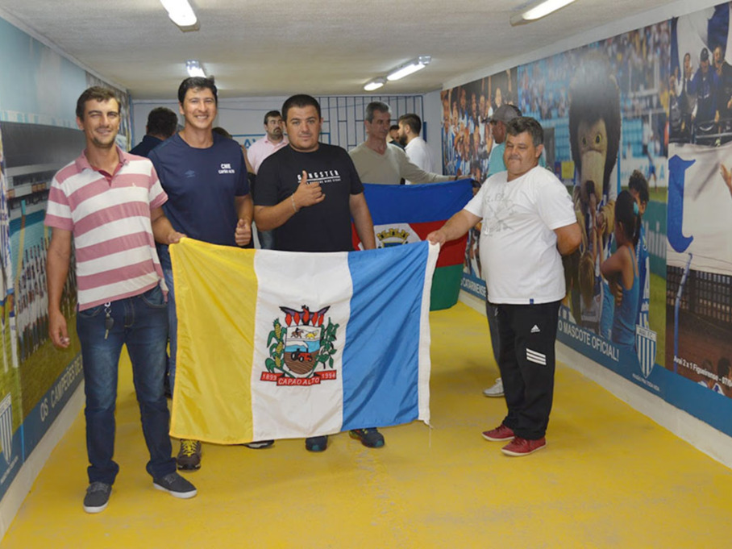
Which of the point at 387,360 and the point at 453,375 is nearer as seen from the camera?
the point at 387,360

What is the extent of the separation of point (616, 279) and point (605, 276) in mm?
186

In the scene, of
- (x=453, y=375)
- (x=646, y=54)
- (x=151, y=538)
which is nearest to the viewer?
(x=151, y=538)

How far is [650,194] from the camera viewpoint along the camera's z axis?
508cm

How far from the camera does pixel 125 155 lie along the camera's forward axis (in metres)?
3.78

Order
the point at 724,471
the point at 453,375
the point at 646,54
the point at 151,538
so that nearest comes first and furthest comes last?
the point at 151,538
the point at 724,471
the point at 646,54
the point at 453,375

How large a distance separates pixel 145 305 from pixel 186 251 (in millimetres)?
328

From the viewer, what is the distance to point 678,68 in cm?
474

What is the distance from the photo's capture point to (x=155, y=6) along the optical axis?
465 centimetres

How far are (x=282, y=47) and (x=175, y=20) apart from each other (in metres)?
2.05

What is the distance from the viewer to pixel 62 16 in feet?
15.6

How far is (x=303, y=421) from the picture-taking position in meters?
4.18

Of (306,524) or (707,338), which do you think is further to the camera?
(707,338)

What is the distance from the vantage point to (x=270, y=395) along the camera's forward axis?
412 cm

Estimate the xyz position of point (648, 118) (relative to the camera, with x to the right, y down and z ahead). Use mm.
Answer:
(1734, -960, 5116)

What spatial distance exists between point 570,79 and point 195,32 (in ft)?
9.25

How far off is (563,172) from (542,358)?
8.28ft

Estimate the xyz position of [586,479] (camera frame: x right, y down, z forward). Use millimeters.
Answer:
(1101, 1023, 4159)

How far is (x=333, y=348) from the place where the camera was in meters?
4.19

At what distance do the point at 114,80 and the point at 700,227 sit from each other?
6.56 m

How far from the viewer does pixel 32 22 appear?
4.86 metres

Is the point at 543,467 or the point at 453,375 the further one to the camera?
the point at 453,375

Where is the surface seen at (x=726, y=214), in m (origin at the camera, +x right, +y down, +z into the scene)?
(1.84, -0.30, 4.26)
